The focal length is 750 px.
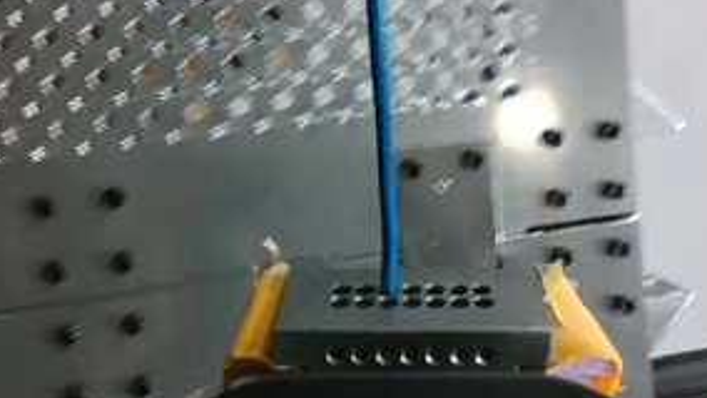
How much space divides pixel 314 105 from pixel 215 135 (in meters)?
0.049

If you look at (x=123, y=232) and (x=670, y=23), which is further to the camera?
(x=670, y=23)

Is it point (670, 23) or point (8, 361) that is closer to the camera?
point (8, 361)

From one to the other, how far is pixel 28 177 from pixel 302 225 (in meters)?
0.125

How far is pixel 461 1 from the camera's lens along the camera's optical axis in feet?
1.162

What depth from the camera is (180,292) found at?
36.3 centimetres

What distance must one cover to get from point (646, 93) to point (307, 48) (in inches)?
7.04

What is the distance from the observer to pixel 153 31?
346mm

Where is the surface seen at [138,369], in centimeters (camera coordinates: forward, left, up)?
(36.6, 10.2, -8.1)

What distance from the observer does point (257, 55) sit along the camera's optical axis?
351 mm

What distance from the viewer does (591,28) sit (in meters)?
0.361

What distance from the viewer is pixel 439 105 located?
360mm

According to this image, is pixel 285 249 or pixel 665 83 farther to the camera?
pixel 665 83

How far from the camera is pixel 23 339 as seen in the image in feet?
1.182

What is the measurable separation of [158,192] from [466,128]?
0.150m

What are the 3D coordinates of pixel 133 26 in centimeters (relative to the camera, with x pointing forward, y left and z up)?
(34.6, 10.0, 7.9)

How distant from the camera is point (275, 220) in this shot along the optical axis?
0.362 metres
